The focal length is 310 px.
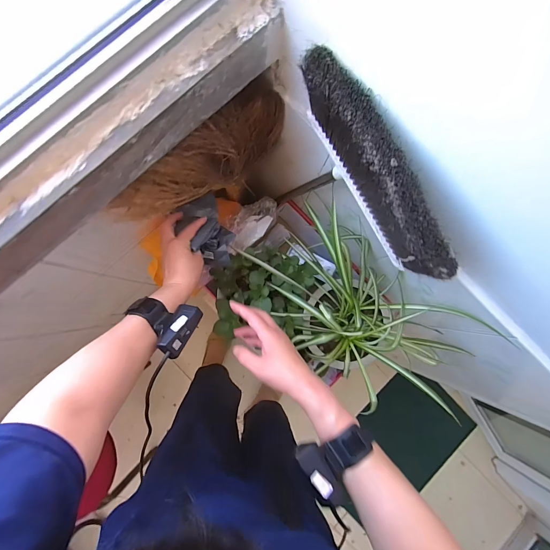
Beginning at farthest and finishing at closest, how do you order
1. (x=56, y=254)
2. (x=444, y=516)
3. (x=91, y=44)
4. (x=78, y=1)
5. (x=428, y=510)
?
(x=444, y=516)
(x=56, y=254)
(x=78, y=1)
(x=428, y=510)
(x=91, y=44)

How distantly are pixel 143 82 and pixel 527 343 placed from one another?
2.077 feet

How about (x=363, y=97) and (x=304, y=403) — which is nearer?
(x=363, y=97)

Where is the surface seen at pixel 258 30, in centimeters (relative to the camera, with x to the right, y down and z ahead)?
(-1.9, -28.2, 35.3)

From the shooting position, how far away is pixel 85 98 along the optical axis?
305 mm

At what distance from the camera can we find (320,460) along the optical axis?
1.147 feet

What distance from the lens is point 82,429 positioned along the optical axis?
0.906 feet

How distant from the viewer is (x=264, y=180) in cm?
80.2

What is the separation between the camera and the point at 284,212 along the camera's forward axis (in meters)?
0.873

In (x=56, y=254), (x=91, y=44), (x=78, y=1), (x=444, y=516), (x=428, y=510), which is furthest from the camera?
(x=444, y=516)

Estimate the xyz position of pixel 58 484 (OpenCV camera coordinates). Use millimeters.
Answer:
(-154, 149, 218)

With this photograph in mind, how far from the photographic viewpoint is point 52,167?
12.39 inches

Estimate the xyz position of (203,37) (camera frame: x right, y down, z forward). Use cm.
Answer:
(-8.0, -26.7, 34.4)

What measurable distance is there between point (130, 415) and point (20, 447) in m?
1.209

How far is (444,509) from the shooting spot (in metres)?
1.417

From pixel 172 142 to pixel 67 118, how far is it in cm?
11.6

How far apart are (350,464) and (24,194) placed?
459 millimetres

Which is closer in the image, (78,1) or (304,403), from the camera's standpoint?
(304,403)

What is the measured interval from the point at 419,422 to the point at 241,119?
1.564 metres

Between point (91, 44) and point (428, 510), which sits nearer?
point (91, 44)

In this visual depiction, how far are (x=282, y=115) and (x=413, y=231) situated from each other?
0.987 ft

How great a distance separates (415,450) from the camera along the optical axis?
4.800 ft

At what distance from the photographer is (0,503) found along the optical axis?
0.185m
